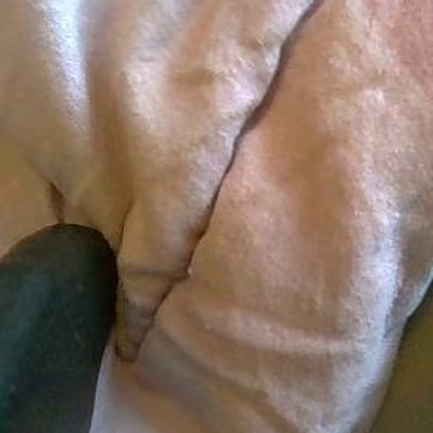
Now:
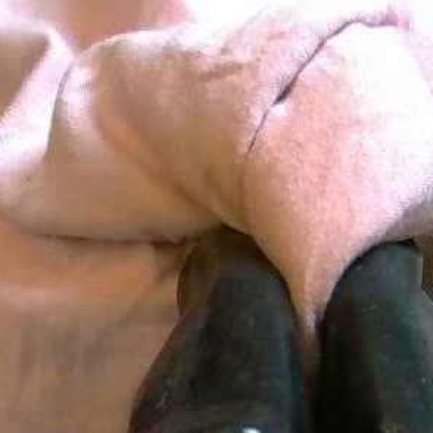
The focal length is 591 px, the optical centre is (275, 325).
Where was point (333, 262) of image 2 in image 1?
moved
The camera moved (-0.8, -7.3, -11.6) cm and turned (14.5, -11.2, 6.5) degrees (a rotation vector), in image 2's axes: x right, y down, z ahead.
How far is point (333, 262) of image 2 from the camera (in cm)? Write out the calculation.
In image 1: it moved, so can't triangulate
Estimated depth: about 6.4 cm
